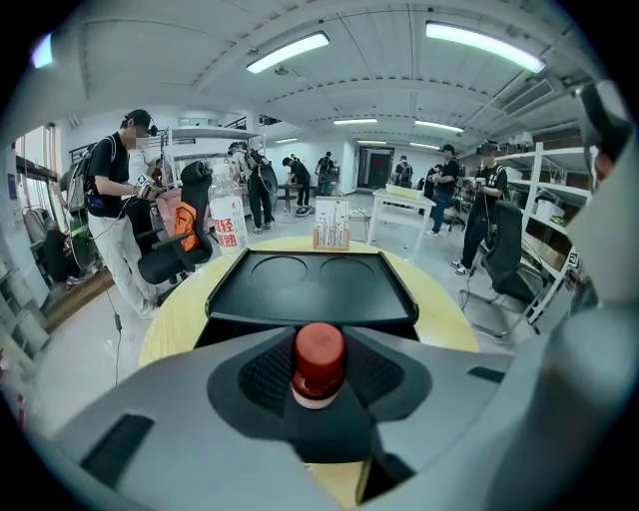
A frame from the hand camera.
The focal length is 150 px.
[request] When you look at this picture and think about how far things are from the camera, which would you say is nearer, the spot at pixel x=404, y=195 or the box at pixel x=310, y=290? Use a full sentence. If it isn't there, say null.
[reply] Comparing how far the spot at pixel x=404, y=195 and the box at pixel x=310, y=290 are from the camera, the nearer is the box at pixel x=310, y=290.
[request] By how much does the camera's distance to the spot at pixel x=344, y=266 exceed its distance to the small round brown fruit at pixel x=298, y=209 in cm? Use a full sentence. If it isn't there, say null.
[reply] null
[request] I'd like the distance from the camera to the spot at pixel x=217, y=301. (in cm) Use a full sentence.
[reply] The distance from the camera to the spot at pixel x=217, y=301 comes out to 15.6 cm.
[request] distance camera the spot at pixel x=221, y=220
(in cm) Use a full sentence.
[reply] Relative to the camera, the spot at pixel x=221, y=220 sits at a depth of 25.4 cm.
